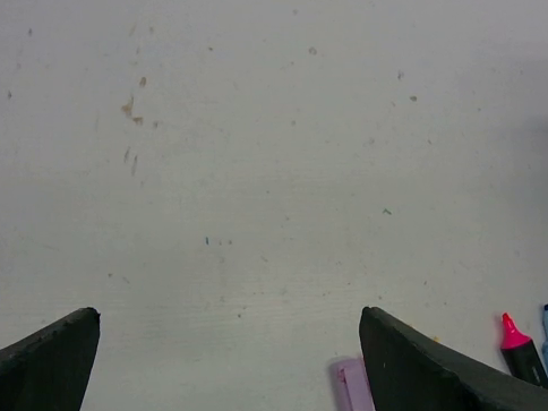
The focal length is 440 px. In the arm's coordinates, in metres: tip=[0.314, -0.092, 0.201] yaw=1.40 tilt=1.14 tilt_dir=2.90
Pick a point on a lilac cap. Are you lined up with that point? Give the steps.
Lilac cap: at (351, 380)
Spot straight below the gripper: (206, 349)
Error right in the picture: about 0.105 m
Error up in the picture: about -0.022 m
Picture right, in the arm's axes = (cos(yaw), sin(yaw)) = (cos(1.40), sin(1.40)) = (0.170, 0.985)
Picture up, in the arm's axes = (-sin(yaw), cos(yaw)) = (-0.985, 0.170)
Move = error right * picture right + error up * picture up = 0.105 * (0.170, 0.985) + (-0.022) * (-0.985, 0.170) = (0.040, 0.100) m
New position = tip + move = (0.314, -0.092) + (0.040, 0.100) = (0.354, 0.008) m
Distance to move = sqrt(0.040^2 + 0.100^2) = 0.108 m
Lined up (within 0.02 m)? 0.108 >= 0.02, so no
